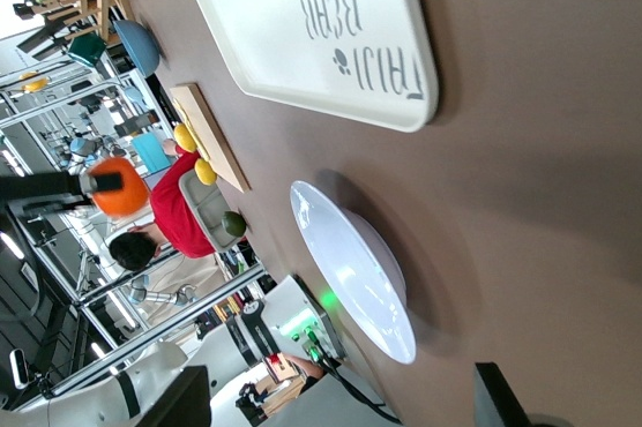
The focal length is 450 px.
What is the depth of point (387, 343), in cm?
48.6
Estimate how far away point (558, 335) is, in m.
0.266
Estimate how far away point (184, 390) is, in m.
0.129
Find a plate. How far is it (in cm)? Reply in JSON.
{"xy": [352, 256], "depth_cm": 50.7}
